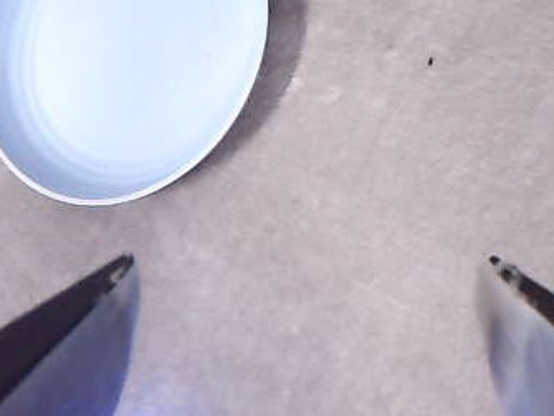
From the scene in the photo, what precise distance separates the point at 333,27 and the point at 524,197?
13.9 centimetres

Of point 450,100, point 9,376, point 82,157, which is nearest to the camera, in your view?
point 9,376

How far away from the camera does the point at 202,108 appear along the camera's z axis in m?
0.431

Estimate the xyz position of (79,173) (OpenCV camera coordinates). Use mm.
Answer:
(-117, -21, 453)

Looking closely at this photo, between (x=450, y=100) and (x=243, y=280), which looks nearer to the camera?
(x=450, y=100)

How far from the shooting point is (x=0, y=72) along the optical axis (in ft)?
1.556

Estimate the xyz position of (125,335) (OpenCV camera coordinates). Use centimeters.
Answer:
(-2.4, 2.0, 12.3)

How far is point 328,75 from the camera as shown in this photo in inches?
15.96

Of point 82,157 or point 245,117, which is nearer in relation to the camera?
point 245,117

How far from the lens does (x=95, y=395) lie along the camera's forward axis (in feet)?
0.368

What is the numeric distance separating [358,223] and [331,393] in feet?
0.282

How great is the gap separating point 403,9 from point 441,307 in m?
0.157

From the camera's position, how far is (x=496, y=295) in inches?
4.79

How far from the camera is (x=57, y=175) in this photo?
452 millimetres

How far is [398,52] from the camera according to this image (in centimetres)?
39.0

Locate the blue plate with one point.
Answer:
[122, 34]

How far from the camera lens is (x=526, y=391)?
0.112 m

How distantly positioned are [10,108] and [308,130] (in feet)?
0.635
